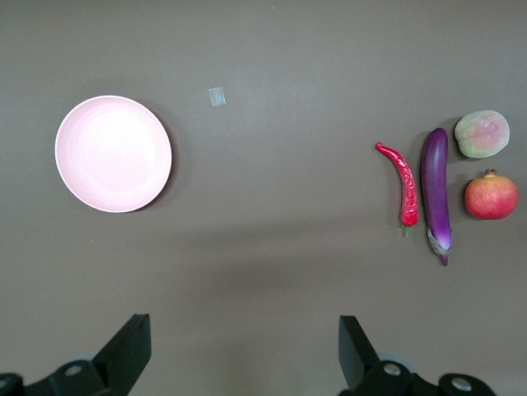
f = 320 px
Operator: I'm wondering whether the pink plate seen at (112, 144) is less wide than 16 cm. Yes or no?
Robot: No.
